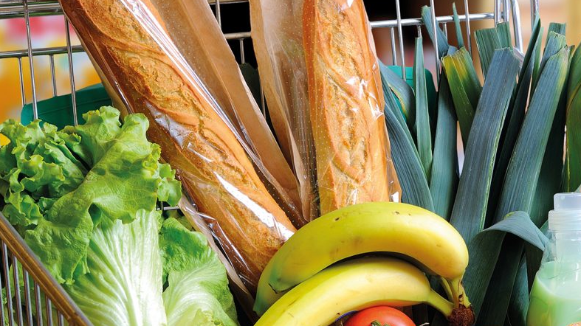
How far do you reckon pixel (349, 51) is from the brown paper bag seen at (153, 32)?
It's about 0.18 m.

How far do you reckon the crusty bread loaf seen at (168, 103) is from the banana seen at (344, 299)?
It's about 0.24 m.

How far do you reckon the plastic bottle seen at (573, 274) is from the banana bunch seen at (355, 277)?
It's about 0.18 m.

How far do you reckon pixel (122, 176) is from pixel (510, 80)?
It's about 0.38 m.

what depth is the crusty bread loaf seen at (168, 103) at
Its depth is about 1.23 m.

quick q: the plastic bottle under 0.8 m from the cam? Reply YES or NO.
NO

